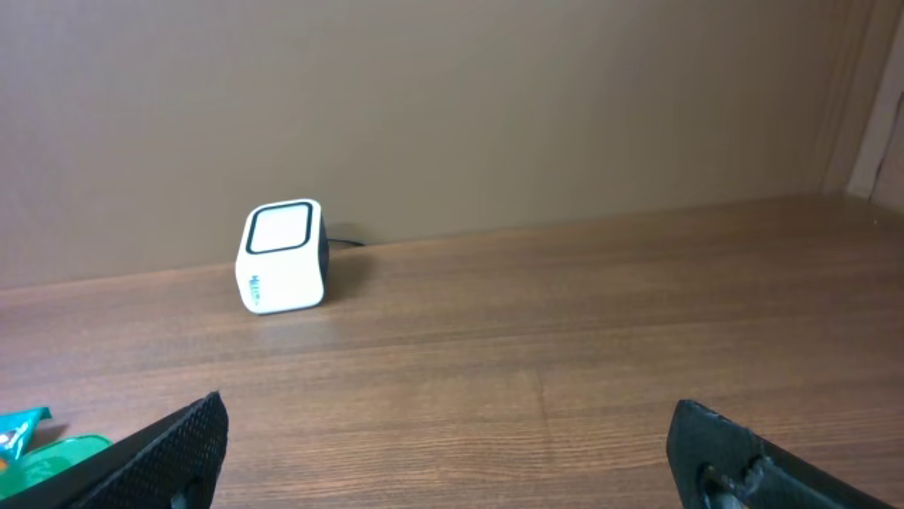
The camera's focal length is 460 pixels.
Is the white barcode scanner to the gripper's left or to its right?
left
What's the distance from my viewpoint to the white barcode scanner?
49.4 centimeters
